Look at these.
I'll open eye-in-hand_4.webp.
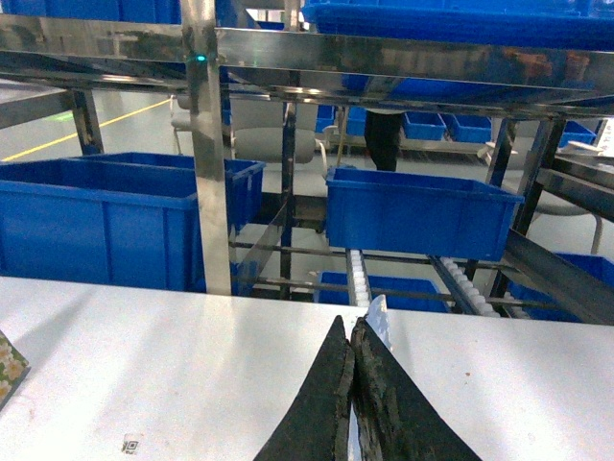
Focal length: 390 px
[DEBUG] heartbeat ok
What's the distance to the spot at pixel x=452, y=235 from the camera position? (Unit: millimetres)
949
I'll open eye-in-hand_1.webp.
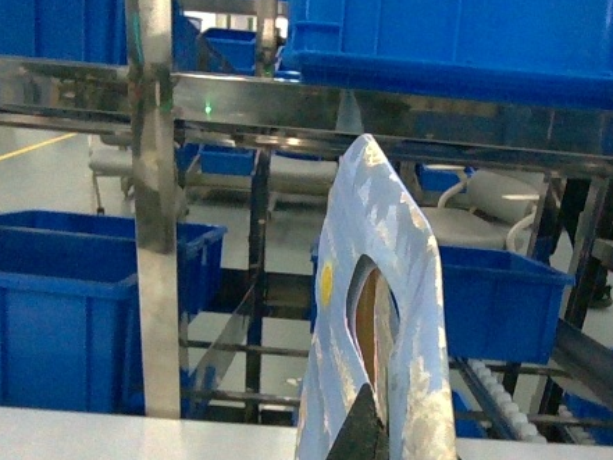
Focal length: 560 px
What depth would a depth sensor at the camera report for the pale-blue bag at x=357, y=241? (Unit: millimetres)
125
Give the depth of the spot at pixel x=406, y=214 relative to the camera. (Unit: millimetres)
99
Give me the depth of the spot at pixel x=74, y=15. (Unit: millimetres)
754
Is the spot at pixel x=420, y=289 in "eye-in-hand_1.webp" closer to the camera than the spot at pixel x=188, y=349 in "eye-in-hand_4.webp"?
Yes
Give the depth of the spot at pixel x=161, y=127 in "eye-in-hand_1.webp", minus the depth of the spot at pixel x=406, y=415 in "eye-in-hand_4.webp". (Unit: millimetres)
429
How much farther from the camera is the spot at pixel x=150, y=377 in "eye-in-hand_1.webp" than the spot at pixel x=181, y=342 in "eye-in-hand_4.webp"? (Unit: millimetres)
81
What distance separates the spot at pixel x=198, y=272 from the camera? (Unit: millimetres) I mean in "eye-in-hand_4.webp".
658
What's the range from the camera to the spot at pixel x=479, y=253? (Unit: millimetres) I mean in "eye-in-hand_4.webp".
967
